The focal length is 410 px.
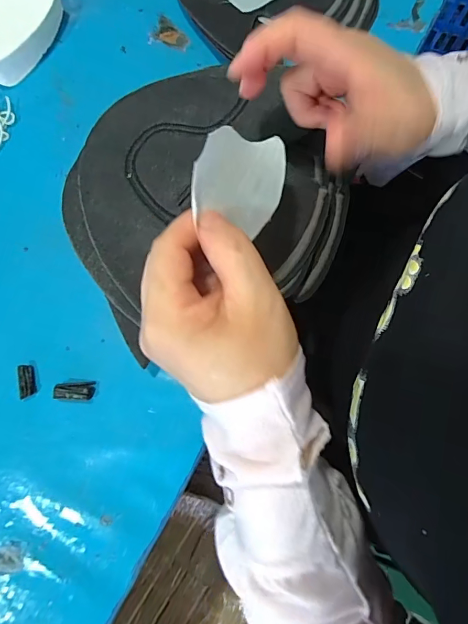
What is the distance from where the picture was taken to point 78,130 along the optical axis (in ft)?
1.156

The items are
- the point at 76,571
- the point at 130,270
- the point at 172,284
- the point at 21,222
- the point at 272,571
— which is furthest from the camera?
the point at 21,222

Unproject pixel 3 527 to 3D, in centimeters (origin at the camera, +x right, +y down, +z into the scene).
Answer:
(-16.0, 14.6, 32.2)

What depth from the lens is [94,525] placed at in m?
0.317

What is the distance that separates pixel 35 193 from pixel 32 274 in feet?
0.235

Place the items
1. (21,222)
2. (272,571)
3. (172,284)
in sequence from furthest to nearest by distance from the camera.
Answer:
(21,222) > (272,571) > (172,284)

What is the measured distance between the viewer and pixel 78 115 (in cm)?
35.4

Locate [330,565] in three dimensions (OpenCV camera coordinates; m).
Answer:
(0.050, 0.124, 0.223)

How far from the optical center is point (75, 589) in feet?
1.014

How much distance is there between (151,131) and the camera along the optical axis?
29.8cm

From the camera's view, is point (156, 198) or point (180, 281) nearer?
point (180, 281)

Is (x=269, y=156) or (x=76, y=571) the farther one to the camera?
(x=76, y=571)

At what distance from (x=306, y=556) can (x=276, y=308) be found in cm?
12.4

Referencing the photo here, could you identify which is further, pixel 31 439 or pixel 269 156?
pixel 31 439

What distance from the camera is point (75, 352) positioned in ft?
1.088

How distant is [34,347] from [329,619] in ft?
0.860

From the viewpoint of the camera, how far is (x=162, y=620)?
2.184ft

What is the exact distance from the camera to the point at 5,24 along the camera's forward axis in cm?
33.7

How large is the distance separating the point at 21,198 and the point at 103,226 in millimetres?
112

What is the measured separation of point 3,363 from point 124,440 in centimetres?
11.1

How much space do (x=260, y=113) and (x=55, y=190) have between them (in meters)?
0.190

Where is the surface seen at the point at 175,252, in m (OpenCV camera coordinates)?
(-0.028, -0.031, 0.196)

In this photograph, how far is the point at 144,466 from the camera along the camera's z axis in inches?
12.63
